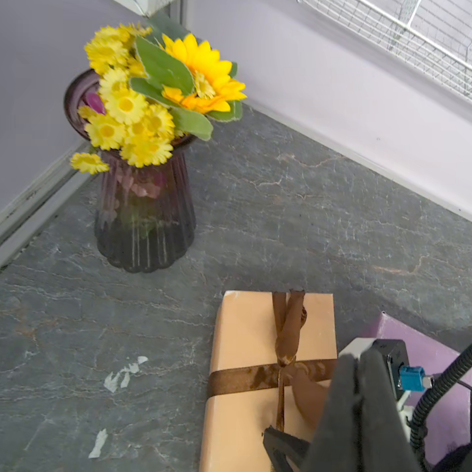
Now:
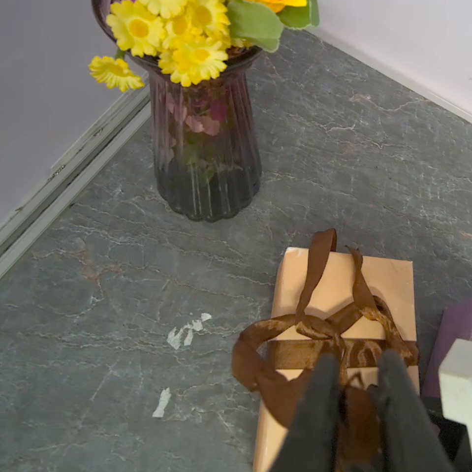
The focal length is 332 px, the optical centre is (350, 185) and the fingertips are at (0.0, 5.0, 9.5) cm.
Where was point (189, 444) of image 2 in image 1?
out of view
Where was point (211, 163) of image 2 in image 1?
[151, 220]
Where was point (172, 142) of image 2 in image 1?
[116, 205]
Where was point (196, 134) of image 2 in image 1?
[140, 197]
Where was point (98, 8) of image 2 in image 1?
[68, 107]
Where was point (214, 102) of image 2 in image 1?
[157, 172]
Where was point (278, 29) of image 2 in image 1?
[209, 128]
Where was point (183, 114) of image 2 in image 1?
[130, 183]
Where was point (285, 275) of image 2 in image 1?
[224, 316]
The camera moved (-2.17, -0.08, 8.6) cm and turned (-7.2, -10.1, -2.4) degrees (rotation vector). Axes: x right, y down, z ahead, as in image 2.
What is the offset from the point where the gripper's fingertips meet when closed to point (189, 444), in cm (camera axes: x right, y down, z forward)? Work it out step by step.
Match in image 1: out of view, so can't triangulate
Estimated depth ≈ 27.4 cm
Right of the camera ≈ -13.4 cm
Down from the camera ≈ 20.1 cm
Offset = (right, down, depth) - fingertips = (-13.4, 20.1, 27.4) - (0.0, 5.0, 9.5) = (-13.4, 15.1, 17.9) cm
Between the fingers? no
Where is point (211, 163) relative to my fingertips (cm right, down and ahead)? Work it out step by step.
Match in image 1: (151, 220)
Lens distortion: small, but non-square pixels can throw off triangulation
Estimated depth ≈ 28.5 cm
Right of the camera = (x - centre x) × depth / focal length = (211 - 350) × 28.5 / 332 = -11.9 cm
Down from the camera = (y - centre y) × depth / focal length = (163 - 185) × 28.5 / 332 = -1.9 cm
Offset = (right, down, depth) - fingertips = (-11.9, -1.9, 28.5) - (0.0, 5.0, 9.5) = (-11.9, -6.9, 19.0) cm
Between the fingers? no
